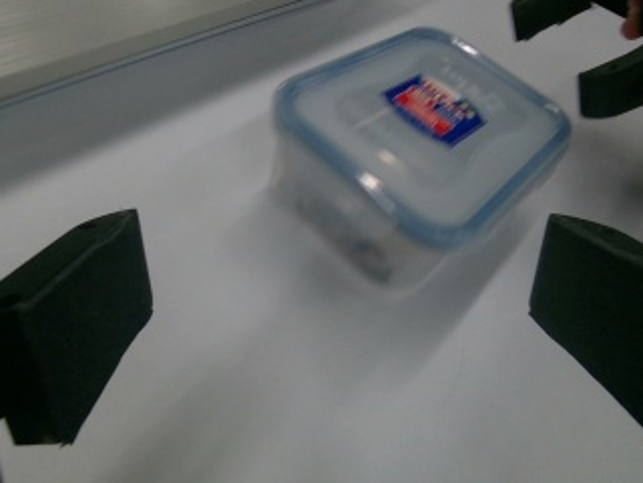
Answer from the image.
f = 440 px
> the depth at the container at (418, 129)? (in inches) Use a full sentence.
The container at (418, 129) sits 6.4 inches from the camera.
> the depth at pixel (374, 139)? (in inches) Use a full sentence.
Pixel (374, 139) sits 6.0 inches from the camera.
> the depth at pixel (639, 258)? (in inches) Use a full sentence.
Pixel (639, 258) sits 2.9 inches from the camera.
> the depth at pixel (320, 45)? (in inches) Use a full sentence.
Pixel (320, 45) sits 11.1 inches from the camera.
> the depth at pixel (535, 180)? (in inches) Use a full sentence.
Pixel (535, 180) sits 6.7 inches from the camera.
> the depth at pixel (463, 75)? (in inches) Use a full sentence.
Pixel (463, 75) sits 7.6 inches from the camera.
